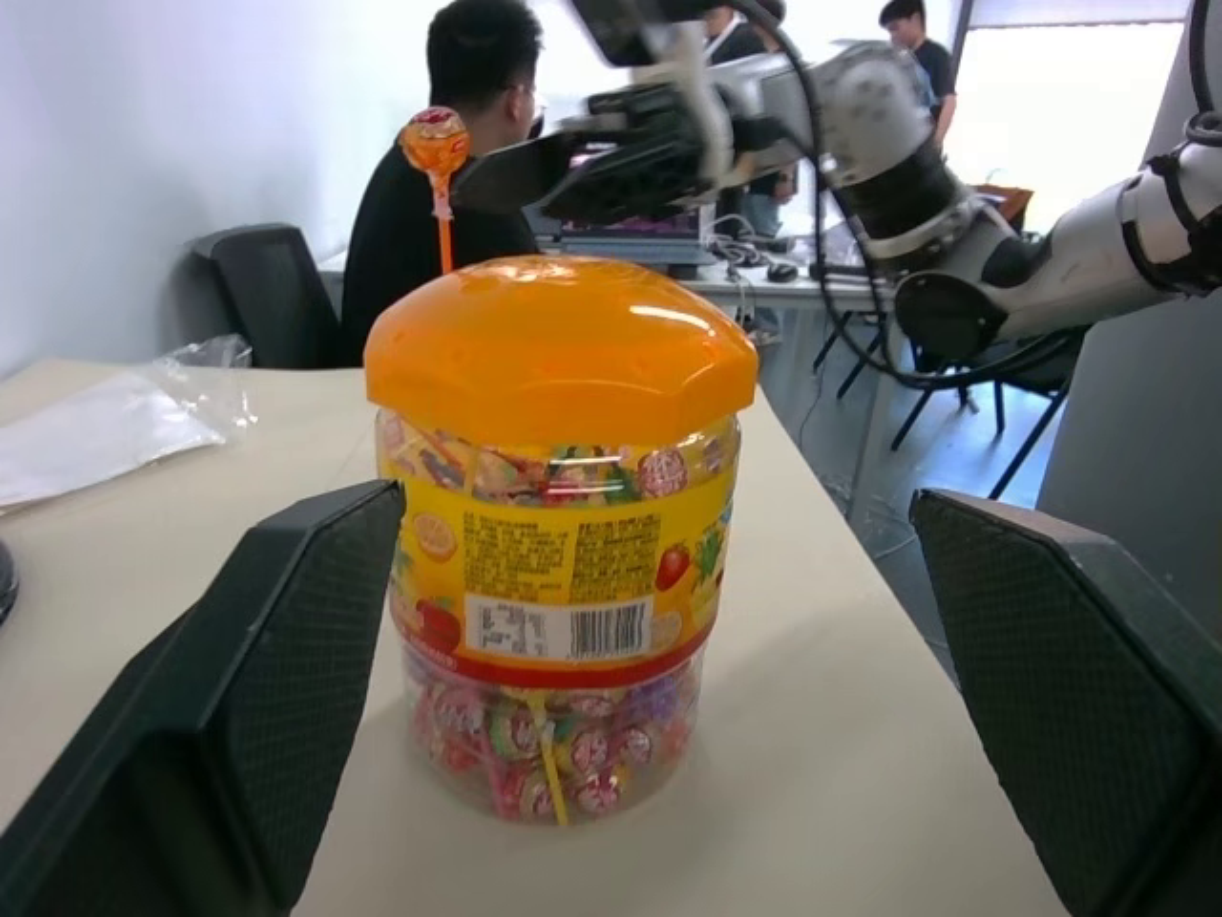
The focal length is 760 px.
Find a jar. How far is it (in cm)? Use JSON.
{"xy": [558, 396], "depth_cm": 21.9}
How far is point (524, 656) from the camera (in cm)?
25.2
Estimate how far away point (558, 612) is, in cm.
24.2
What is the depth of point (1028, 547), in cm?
7.5
